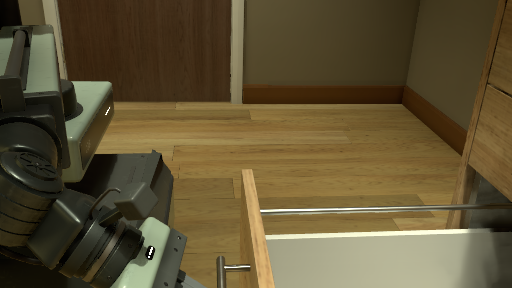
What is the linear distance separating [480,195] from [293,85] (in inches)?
63.23

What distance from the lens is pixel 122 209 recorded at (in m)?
0.386

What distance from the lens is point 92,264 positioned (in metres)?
0.407

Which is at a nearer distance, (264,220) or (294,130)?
(264,220)

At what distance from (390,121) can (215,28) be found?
937 mm

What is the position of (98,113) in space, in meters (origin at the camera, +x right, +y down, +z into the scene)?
(-0.328, -0.064, 0.973)

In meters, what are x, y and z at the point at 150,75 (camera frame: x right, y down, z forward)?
(-0.513, -0.333, 2.273)

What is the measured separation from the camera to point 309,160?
1.793 meters

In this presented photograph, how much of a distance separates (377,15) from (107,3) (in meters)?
1.269

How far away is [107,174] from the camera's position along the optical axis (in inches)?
42.20

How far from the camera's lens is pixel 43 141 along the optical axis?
46.9cm

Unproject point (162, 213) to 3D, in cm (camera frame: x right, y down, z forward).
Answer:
(-20.9, 15.5, 104.4)

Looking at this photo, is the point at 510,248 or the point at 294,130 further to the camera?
the point at 294,130

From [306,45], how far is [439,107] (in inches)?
26.96

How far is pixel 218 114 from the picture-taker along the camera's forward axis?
221.8 centimetres

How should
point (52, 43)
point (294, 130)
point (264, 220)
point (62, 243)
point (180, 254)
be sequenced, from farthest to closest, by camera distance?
point (294, 130), point (264, 220), point (52, 43), point (180, 254), point (62, 243)

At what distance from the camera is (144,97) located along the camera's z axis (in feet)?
7.595

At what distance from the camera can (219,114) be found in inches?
87.34

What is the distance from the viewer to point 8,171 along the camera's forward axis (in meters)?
0.384

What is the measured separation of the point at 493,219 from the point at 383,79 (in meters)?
1.650

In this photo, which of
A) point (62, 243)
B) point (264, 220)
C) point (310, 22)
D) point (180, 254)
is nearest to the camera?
point (62, 243)

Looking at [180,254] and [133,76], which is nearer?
[180,254]

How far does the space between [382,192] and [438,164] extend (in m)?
0.356
